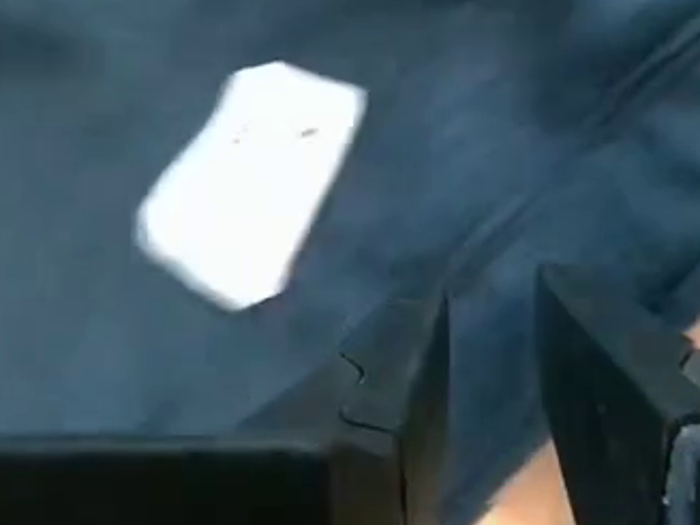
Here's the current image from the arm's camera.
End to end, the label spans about 63 mm.
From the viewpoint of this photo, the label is 169 mm away.
